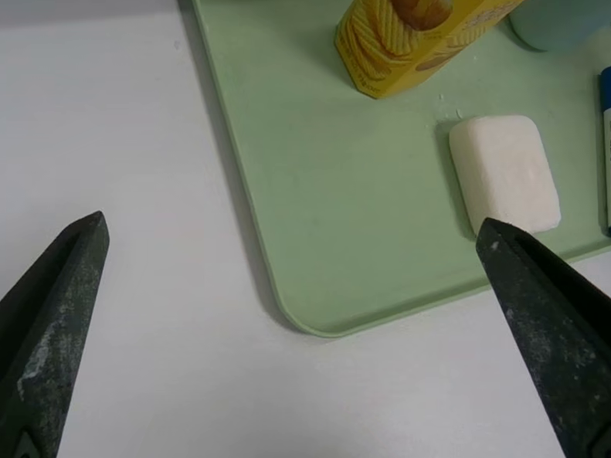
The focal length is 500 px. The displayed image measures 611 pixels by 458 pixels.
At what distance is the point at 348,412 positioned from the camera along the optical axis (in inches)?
11.76

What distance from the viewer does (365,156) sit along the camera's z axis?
34.2cm

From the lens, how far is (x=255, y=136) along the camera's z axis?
0.31 metres

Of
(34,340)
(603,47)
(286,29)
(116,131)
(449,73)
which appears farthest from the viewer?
(603,47)

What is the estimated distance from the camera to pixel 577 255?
0.39 meters

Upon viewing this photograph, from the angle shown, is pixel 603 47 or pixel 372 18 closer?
pixel 372 18

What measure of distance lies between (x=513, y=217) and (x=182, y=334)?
0.743 feet

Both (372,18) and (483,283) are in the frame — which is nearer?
(372,18)

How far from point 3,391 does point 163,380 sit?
20.7 centimetres

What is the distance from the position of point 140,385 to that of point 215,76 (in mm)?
187

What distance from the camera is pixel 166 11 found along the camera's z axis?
0.31 metres

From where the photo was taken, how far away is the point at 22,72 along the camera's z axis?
27.0 cm

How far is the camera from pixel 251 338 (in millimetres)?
286

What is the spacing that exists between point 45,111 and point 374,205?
20.9 centimetres

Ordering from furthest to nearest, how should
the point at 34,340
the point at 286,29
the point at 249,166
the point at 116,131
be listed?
the point at 286,29
the point at 249,166
the point at 116,131
the point at 34,340

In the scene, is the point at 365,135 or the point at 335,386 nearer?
the point at 335,386

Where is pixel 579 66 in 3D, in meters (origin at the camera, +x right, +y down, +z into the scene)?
(0.226, -0.135, 0.443)

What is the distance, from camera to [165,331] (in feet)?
0.88

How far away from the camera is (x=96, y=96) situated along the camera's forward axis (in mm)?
283

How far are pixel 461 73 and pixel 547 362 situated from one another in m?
0.33

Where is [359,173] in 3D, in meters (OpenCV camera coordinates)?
(0.035, -0.036, 0.337)

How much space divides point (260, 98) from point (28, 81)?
0.14 metres

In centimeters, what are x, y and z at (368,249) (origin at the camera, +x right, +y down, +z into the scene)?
(4.0, 1.4, 32.6)
